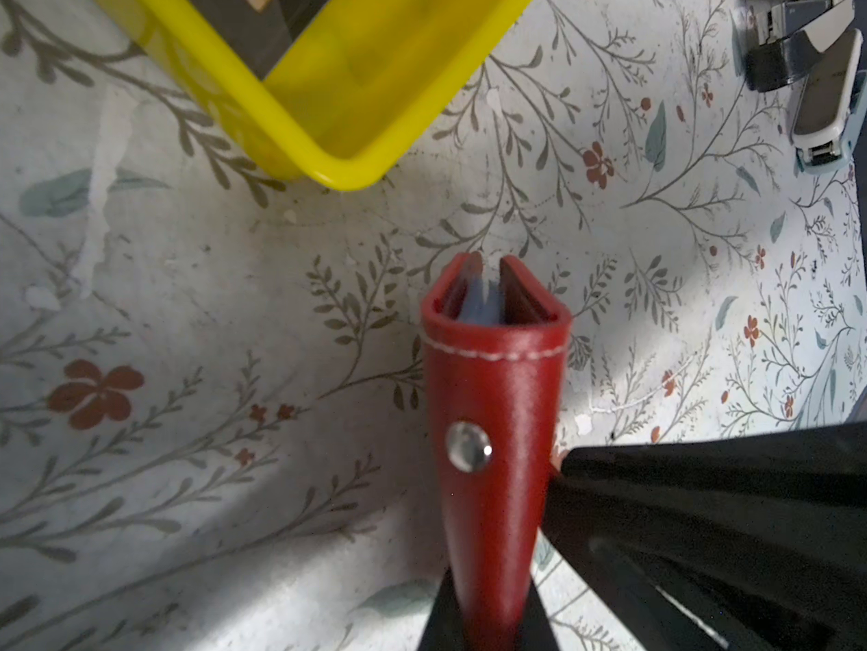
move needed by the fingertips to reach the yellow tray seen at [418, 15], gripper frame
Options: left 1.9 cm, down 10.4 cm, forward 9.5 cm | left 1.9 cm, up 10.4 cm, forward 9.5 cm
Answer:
left 1.9 cm, up 10.4 cm, forward 9.5 cm
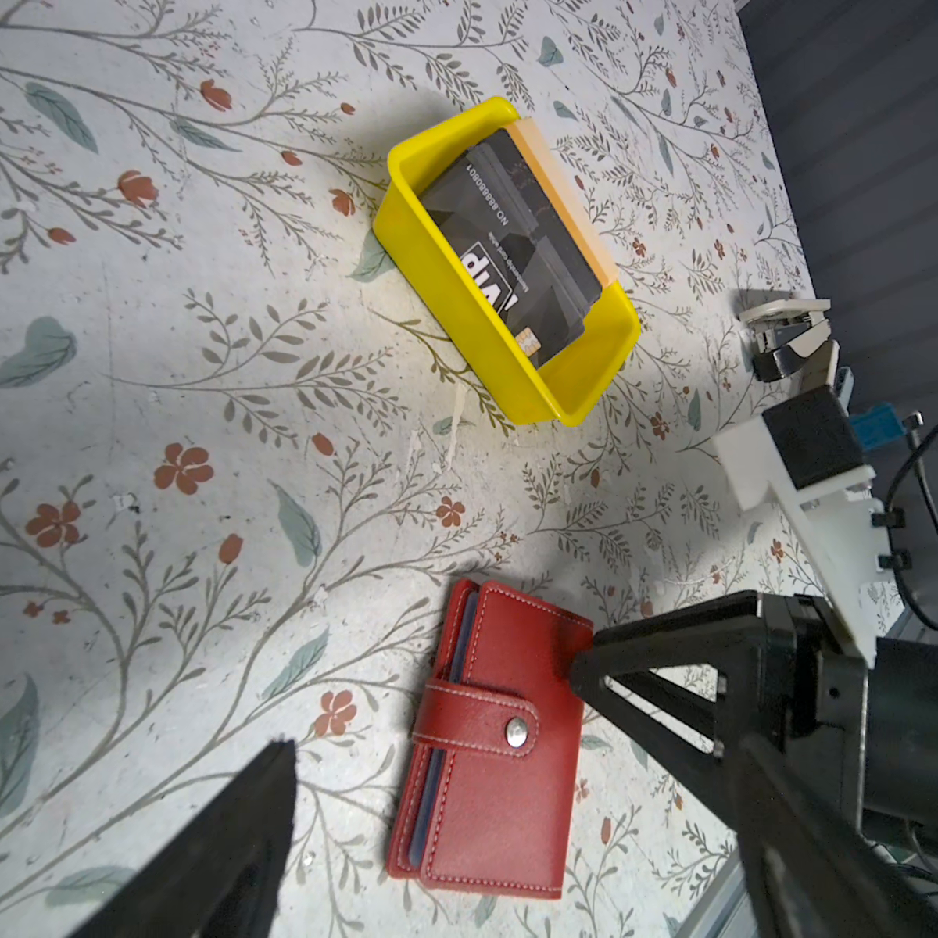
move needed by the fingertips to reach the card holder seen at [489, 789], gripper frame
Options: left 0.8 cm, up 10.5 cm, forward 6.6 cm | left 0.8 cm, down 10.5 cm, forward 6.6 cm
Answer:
left 0.8 cm, down 10.5 cm, forward 6.6 cm
